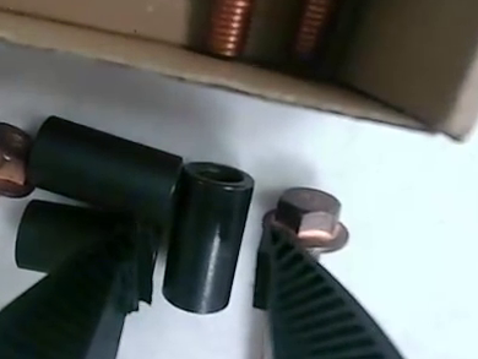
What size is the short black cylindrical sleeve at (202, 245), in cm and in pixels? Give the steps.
Actual size ≈ 3.6 cm
Endpoints: (188, 311), (220, 164)
Size in the image = √((220 - 188)² + (311 - 164)²) = 150 px
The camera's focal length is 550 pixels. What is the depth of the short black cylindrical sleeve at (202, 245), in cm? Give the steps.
Depth = focal length × actual size / size in the image = 550 × 3.6 / 150 = 13.2 cm
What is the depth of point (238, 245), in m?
0.130
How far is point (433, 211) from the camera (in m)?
0.137
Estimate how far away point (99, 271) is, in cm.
11.5
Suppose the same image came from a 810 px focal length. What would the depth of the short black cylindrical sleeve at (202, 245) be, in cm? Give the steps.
Depth = focal length × actual size / size in the image = 810 × 3.6 / 150 = 19.4 cm
